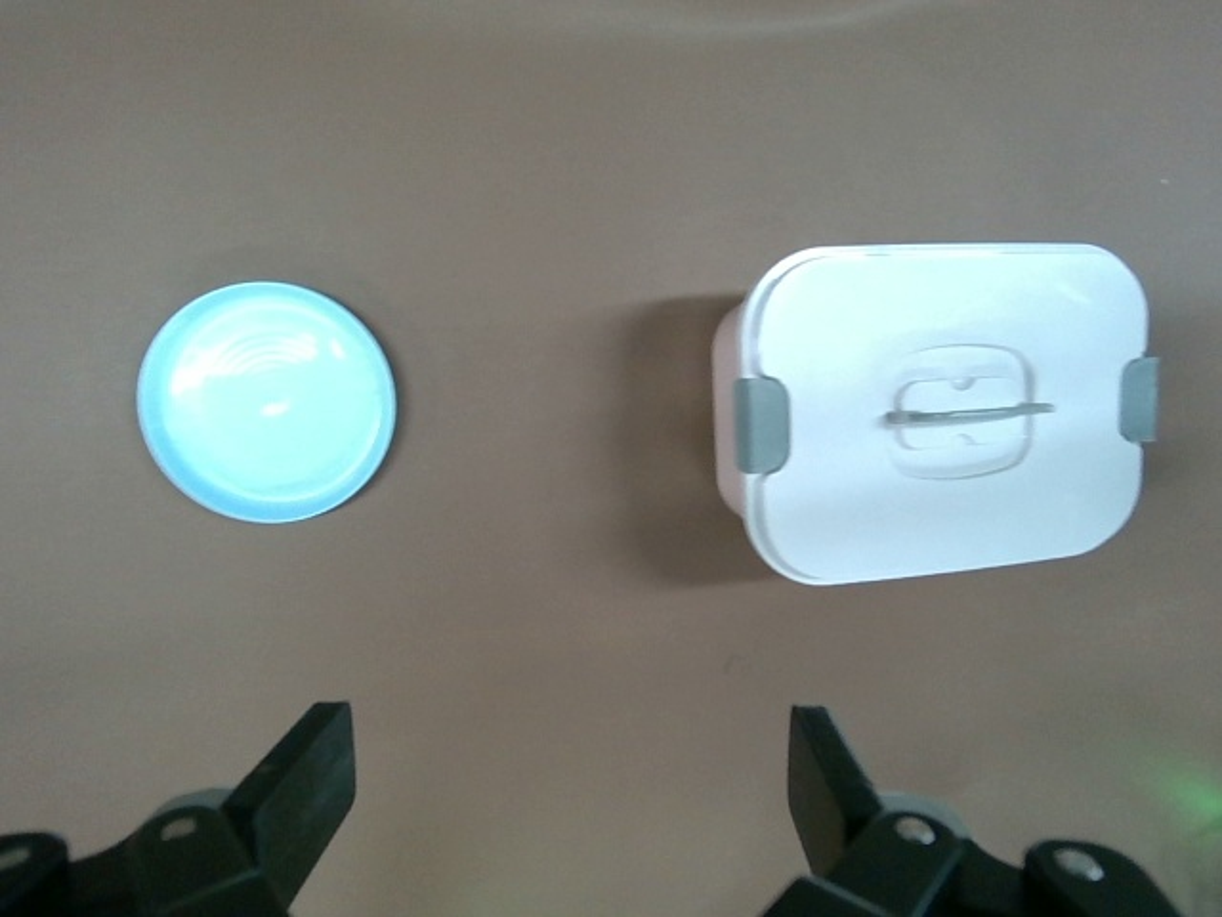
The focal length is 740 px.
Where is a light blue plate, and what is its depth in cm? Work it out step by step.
Pixel: (264, 392)
Endpoints: (138, 403), (394, 403)
Span in the image = 394 - 138 = 256 px
Actual span: about 18.7 cm
Depth = focal length * actual span / span in the image = 740 * 18.7 / 256 = 54.1 cm
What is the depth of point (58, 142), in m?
0.54
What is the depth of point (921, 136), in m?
0.67
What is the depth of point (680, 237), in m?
0.64
